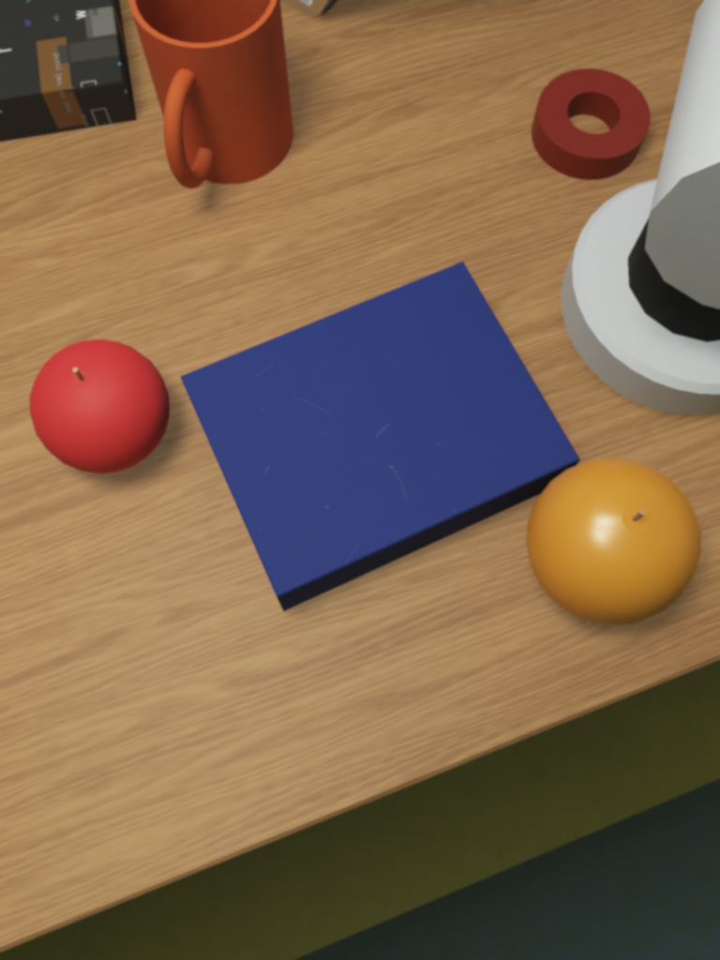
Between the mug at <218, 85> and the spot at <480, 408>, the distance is 8.6 in.
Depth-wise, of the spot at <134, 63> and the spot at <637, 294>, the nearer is the spot at <637, 294>.
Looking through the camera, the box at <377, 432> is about 16.4 in away.
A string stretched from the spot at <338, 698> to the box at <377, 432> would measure 5.2 in.
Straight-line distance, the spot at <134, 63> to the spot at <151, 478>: 11.4 in.
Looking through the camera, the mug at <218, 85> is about 17.3 in away.
